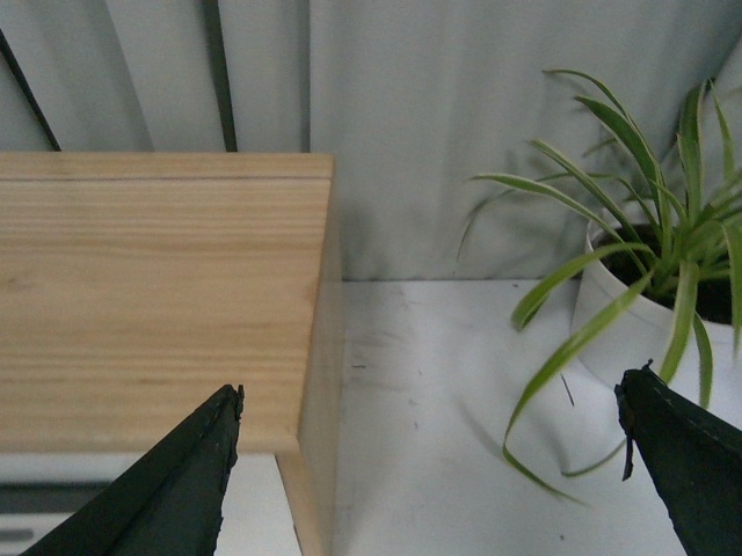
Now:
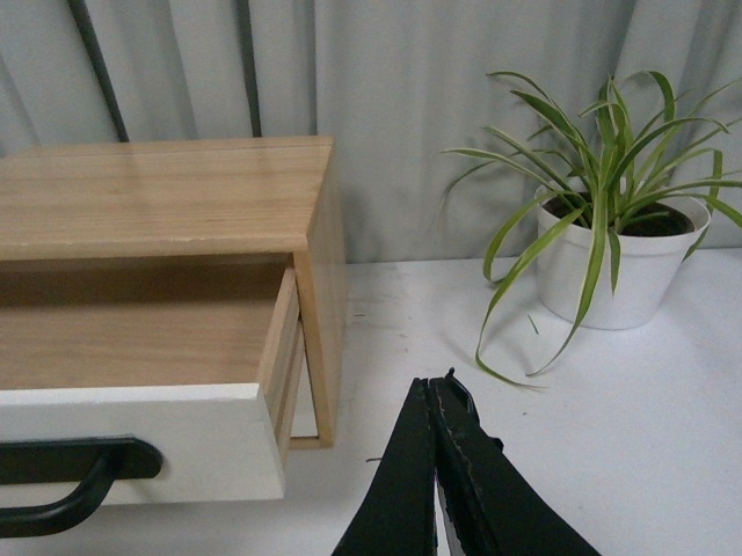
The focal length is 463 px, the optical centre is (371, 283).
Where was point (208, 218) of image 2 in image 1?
[143, 375]
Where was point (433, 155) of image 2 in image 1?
[459, 170]
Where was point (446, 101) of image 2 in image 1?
[485, 104]
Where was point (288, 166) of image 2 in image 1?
[270, 229]
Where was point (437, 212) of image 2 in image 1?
[458, 234]
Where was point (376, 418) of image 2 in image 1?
[381, 540]
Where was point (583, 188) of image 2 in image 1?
[643, 217]
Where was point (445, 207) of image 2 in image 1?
[468, 229]
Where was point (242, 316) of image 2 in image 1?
hidden
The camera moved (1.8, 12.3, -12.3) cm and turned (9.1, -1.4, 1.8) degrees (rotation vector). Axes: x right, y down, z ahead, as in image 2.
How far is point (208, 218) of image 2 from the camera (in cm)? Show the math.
Match in image 1: (143, 375)
Lens distortion: small
Corrected for the turn = (143, 375) rotated by (-9.1, 1.4, -1.8) degrees = (151, 460)
Disparity in y = 460 - 218 = 242 px
Pixels from centre = 460 - 283 = 177 px
Depth = (focal length * move down - pixels from centre * move ahead) / disparity = (463 * 12.3 - 177 * (-12.3)) / 242 = (5694.9 - (-2177.1)) / 242 = 7872 / 242 = 32.5 cm
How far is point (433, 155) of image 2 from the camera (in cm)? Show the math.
Match in image 1: (459, 170)
Lens distortion: small
Corrected for the turn = (459, 170) rotated by (-9.1, 1.4, -1.8) degrees = (466, 242)
Disparity in y = 242 - 155 = 87 px
Pixels from centre = 242 - 283 = -41 px
Depth = (focal length * move down - pixels from centre * move ahead) / disparity = (463 * 12.3 - (-41) * (-12.3)) / 87 = (5694.9 - 504.3) / 87 = 5190.6 / 87 = 59.7 cm
